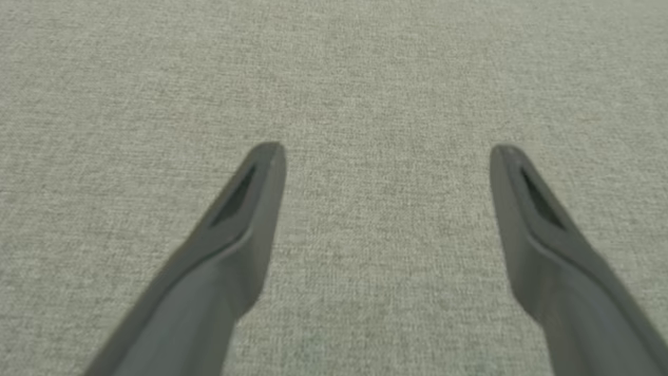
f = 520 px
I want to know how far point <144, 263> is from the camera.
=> Approximately 0.17m.
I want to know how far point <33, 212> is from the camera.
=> Approximately 0.18m.
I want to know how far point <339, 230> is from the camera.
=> Approximately 0.18m.
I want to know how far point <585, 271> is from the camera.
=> Approximately 0.07m.
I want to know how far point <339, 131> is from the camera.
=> Approximately 0.21m.
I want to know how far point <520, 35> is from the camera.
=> Approximately 0.27m.
